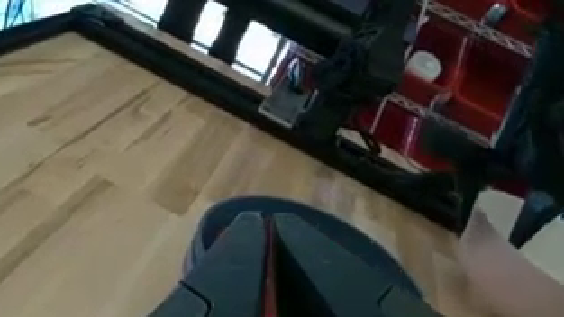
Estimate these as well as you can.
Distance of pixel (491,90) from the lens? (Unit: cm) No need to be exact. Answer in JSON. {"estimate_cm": 223}
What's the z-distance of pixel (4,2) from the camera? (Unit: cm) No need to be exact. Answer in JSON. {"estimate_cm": 267}
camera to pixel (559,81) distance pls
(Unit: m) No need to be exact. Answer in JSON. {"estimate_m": 0.54}
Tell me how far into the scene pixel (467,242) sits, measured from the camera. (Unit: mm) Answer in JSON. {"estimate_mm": 651}
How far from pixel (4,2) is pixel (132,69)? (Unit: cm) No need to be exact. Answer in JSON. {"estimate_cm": 233}
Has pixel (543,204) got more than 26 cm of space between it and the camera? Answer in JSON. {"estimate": true}
